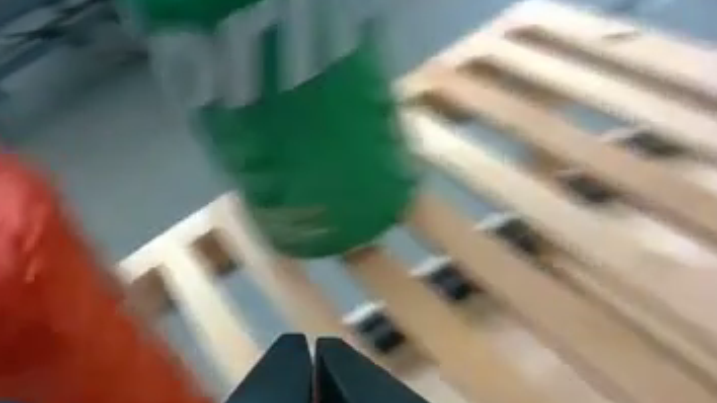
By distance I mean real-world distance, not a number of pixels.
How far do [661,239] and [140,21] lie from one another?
15.9 cm

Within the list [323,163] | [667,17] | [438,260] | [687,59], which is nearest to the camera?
[323,163]

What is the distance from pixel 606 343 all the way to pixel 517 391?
0.027 metres

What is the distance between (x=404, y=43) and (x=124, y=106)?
110.6cm

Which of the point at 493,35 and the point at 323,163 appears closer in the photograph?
the point at 323,163

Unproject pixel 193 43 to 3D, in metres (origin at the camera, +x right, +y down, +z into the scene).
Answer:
(-0.042, -0.040, 0.166)

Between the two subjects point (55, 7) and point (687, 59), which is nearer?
point (687, 59)

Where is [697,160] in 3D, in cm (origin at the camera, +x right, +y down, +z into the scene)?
(10.3, -1.2, 22.3)

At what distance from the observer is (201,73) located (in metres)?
0.172

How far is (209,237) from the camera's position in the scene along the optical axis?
0.260m

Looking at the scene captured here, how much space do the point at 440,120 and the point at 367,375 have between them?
20.1 cm

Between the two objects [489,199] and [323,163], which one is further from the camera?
[489,199]

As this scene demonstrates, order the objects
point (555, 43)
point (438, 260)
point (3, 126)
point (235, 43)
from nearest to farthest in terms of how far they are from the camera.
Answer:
1. point (235, 43)
2. point (438, 260)
3. point (555, 43)
4. point (3, 126)

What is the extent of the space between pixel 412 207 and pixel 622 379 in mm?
90

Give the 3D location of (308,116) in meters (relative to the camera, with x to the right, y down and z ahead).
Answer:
(-0.014, -0.023, 0.183)

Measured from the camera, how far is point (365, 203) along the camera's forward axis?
21.0 cm

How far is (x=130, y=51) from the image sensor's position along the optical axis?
9.354 ft

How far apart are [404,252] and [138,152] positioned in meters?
2.178

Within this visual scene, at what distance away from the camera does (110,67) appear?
9.257 ft

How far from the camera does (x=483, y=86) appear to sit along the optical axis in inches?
11.03

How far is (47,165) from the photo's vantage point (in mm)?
2382

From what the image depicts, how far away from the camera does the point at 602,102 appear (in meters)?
0.252

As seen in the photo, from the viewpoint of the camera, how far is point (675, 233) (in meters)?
0.205
